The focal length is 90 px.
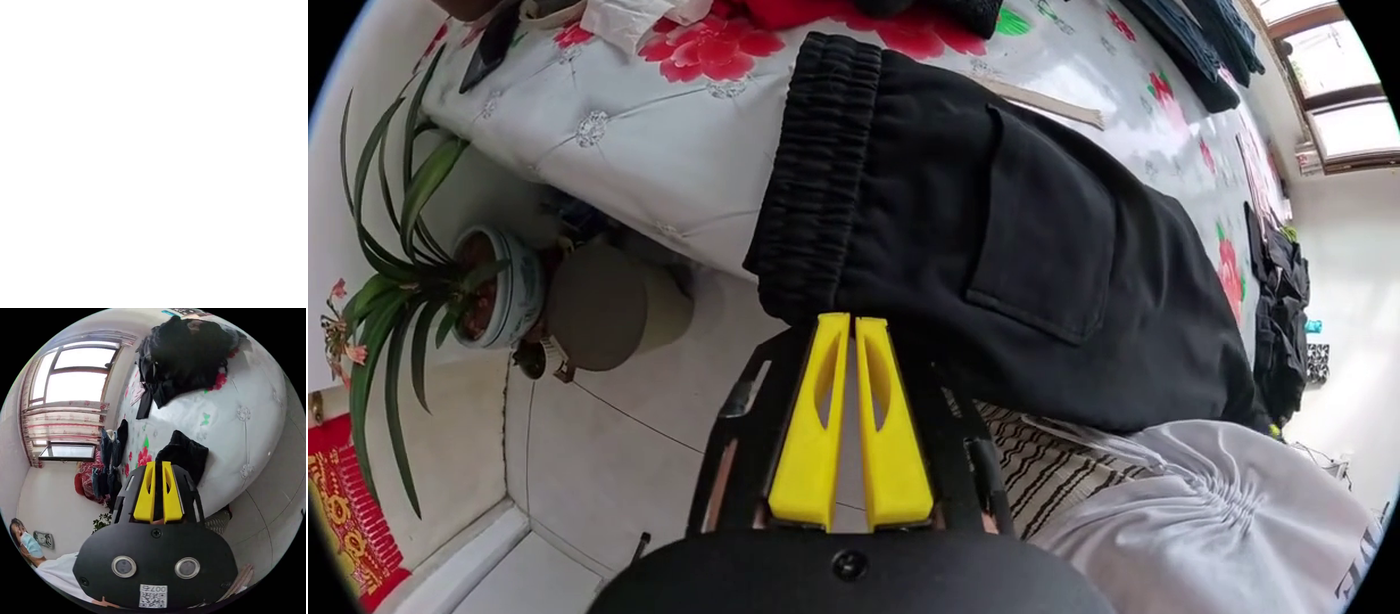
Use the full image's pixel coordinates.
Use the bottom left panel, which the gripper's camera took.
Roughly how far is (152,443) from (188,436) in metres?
0.20

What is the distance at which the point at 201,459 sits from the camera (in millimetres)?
194

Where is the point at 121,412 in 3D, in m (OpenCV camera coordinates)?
(-0.502, -0.834, 1.256)

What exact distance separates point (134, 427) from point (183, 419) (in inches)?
19.32

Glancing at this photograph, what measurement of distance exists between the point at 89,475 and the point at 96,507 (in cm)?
65.8

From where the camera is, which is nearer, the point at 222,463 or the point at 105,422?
the point at 222,463

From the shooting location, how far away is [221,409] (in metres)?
0.15

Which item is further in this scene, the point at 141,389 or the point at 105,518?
the point at 105,518

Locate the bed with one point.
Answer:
(242,435)

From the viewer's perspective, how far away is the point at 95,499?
149.5 cm

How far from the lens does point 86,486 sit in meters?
1.26

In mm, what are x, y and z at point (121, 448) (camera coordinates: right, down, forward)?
(-329, -154, 908)

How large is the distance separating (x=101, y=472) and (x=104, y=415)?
3.909 feet

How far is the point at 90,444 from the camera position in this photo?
5.981 ft

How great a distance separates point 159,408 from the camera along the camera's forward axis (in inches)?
14.62

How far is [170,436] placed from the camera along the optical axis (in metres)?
0.31

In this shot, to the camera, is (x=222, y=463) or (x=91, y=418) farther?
(x=91, y=418)

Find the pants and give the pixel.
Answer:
(185, 453)

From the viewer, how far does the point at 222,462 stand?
0.16 meters
